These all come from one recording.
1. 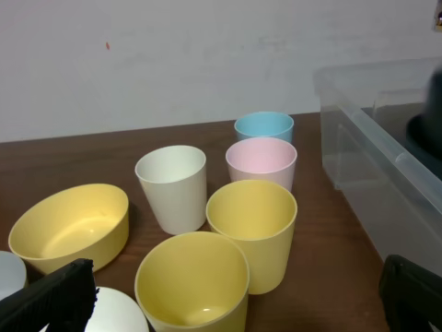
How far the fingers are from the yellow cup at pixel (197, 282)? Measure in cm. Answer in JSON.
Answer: {"estimate_cm": 16.6}
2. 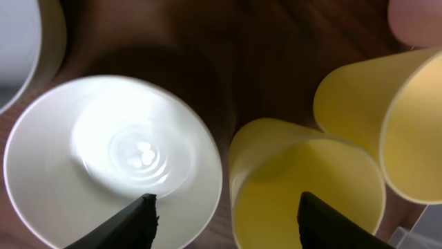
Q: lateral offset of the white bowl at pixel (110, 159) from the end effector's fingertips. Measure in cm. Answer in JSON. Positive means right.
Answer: {"right_cm": -8.5}
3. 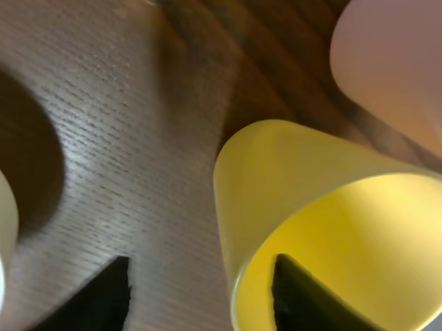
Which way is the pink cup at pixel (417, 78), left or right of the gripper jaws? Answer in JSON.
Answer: {"estimate": "right"}
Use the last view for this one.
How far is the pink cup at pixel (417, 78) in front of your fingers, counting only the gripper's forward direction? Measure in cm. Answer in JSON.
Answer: {"estimate_cm": 1.7}
